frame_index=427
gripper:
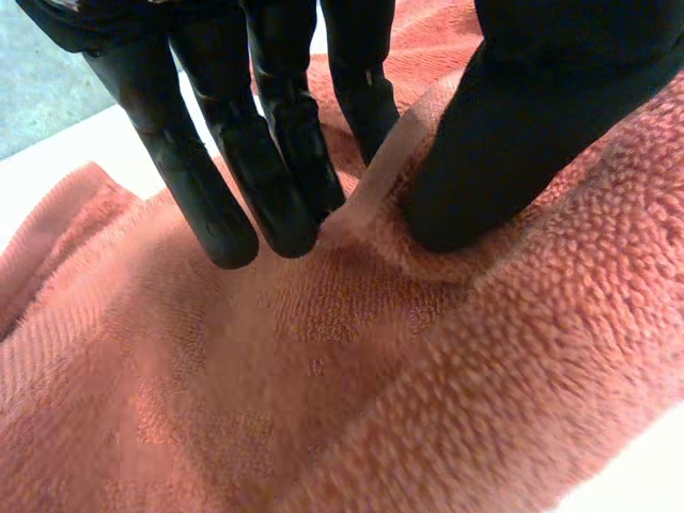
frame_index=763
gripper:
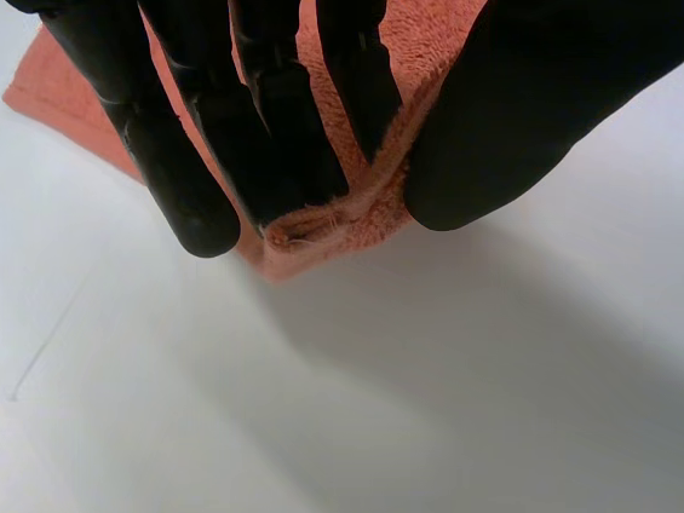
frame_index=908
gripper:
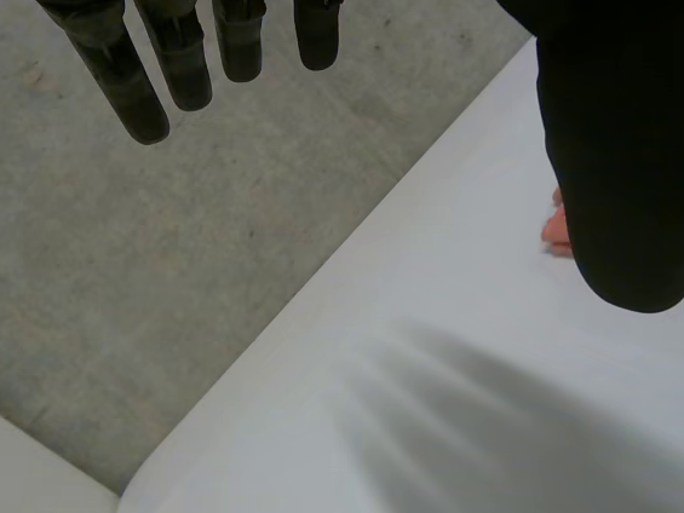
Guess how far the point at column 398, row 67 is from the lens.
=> about 669 millimeters
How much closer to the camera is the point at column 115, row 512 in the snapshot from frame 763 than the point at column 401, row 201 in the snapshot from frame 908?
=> 348 millimeters
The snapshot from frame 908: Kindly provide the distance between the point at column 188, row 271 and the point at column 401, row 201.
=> about 290 millimeters
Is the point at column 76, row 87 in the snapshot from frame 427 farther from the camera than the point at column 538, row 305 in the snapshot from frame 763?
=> yes
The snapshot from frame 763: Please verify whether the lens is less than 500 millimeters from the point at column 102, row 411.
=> yes
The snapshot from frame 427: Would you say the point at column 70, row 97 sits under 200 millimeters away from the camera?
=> no
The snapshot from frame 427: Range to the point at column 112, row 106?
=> about 584 millimeters
